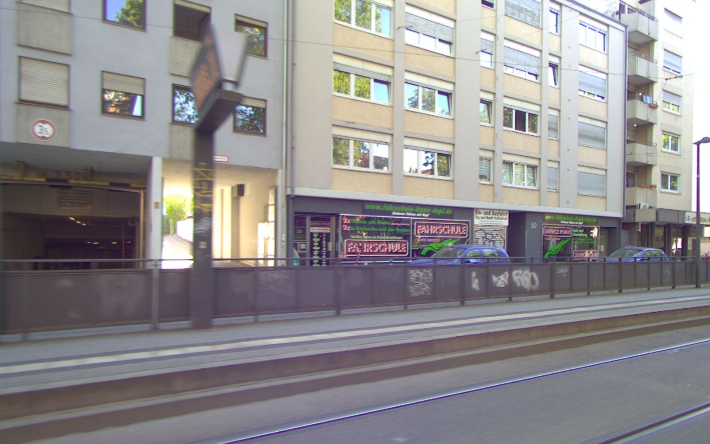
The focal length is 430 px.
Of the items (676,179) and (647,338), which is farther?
(676,179)

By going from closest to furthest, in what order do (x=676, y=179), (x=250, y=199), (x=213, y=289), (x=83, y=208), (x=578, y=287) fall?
(x=213, y=289), (x=578, y=287), (x=250, y=199), (x=83, y=208), (x=676, y=179)

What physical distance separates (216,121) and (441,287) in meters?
5.19

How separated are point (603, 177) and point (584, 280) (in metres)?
18.5

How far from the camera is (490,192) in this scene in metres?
21.6

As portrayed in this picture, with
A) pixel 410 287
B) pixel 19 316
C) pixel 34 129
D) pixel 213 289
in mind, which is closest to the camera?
pixel 19 316

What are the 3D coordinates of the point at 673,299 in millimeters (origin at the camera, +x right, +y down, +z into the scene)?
(6829, 1592, 8955)

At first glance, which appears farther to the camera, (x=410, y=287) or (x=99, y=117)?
(x=99, y=117)

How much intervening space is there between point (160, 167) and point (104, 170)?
8.09ft

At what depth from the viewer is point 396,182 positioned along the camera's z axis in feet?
61.5

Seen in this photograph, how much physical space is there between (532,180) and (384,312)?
740 inches

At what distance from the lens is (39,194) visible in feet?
74.2

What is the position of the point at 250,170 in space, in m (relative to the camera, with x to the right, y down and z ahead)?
(-4.14, -1.97, 17.37)

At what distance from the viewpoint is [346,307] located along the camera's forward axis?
25.5 ft

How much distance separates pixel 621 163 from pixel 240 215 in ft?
76.7

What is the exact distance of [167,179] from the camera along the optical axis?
20.8 metres

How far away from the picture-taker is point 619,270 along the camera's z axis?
11.7 meters

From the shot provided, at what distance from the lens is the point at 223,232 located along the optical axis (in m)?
22.5

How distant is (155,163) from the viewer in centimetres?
1443

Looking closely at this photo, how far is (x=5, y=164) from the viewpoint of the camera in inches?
641

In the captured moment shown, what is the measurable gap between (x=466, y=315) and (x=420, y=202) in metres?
13.1

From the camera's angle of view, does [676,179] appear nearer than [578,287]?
No

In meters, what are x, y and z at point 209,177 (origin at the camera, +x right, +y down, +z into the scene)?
(-2.06, -0.61, 6.24)
